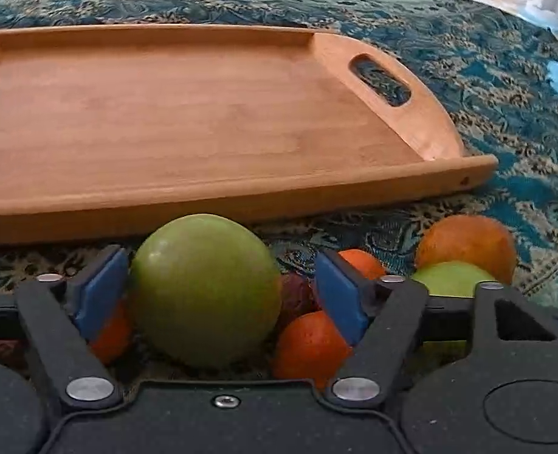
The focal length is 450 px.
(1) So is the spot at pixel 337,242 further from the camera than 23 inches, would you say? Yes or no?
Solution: no
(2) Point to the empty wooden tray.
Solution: 168,117
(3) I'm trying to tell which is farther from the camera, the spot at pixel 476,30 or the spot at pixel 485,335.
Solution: spot at pixel 476,30
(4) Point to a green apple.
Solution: 205,291
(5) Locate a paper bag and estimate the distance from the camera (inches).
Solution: not visible
